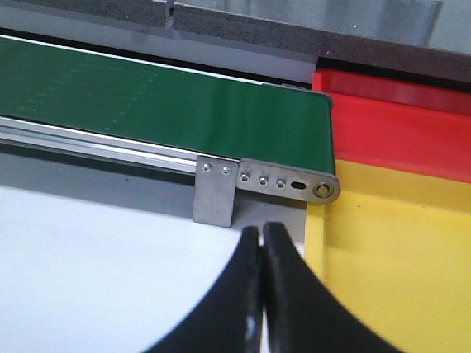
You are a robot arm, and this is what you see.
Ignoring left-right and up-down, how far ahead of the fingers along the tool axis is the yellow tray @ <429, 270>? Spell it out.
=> Eighteen centimetres
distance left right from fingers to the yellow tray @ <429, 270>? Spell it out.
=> Thirteen centimetres right
